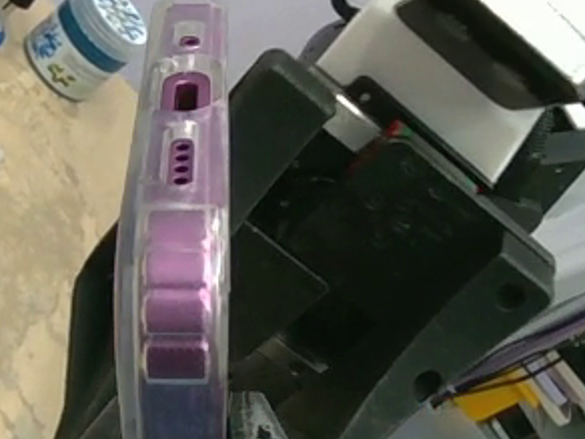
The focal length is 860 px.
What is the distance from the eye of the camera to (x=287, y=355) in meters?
0.269

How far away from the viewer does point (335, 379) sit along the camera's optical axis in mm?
244

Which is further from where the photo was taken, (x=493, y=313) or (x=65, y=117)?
(x=65, y=117)

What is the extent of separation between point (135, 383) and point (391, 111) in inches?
6.35

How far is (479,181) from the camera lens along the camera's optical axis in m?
0.240

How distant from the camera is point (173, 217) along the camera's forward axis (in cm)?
8.8

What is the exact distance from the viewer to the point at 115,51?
2.056ft

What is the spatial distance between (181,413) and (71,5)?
1.904 ft

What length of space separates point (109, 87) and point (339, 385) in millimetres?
532

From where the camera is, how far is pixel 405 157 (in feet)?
0.745

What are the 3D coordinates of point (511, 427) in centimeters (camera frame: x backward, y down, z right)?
(-107.1, 25.9, 27.0)

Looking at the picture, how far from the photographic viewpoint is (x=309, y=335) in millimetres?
274

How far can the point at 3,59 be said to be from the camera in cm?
60.9

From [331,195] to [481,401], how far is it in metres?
0.788

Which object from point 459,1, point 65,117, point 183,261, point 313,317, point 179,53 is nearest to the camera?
point 183,261

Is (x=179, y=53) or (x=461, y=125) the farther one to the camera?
(x=461, y=125)

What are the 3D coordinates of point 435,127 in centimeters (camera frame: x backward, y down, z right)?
(-23.5, -2.4, 3.8)

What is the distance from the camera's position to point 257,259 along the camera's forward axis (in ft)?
0.807

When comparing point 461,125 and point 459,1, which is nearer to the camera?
point 459,1

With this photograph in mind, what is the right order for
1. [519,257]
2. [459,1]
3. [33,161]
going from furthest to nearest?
[33,161], [519,257], [459,1]

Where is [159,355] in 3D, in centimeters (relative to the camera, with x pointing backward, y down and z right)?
(-8.5, 1.4, -1.3)

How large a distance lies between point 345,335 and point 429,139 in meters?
0.064

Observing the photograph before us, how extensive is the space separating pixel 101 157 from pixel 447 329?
1.519ft
